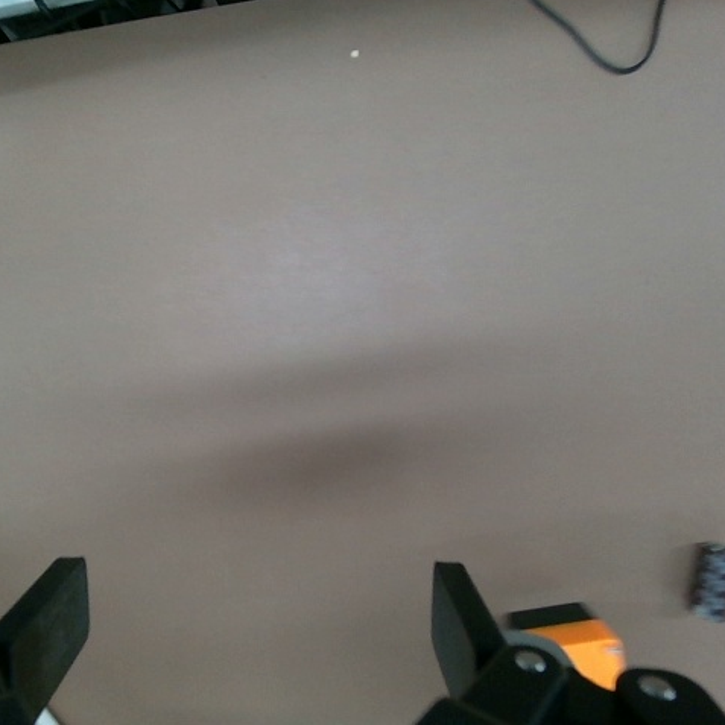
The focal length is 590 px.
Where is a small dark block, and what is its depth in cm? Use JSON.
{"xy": [718, 582], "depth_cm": 50.7}
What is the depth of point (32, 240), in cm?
52.5
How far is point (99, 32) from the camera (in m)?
0.51
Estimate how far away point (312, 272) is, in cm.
51.9
